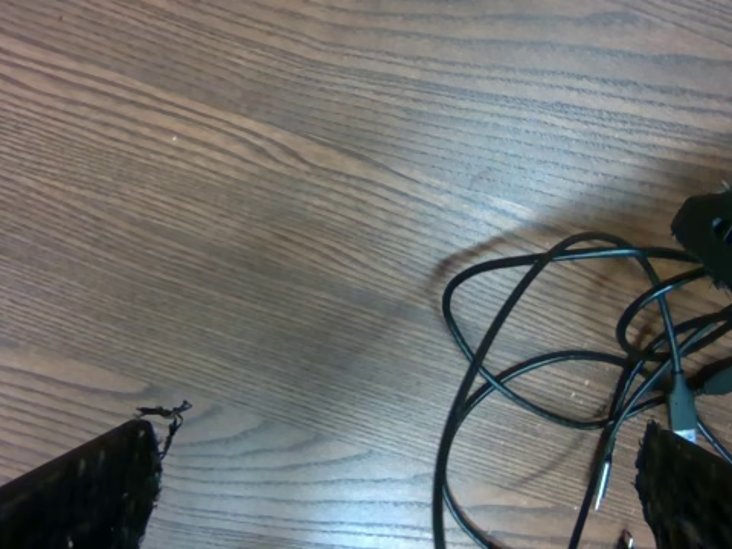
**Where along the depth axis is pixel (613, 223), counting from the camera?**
10.8 inches

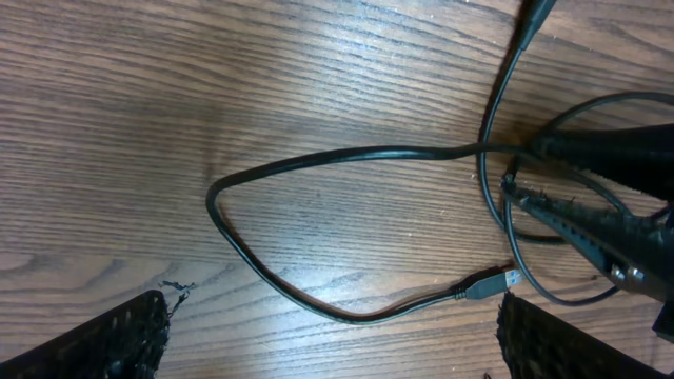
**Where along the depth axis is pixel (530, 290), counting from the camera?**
9.6 inches

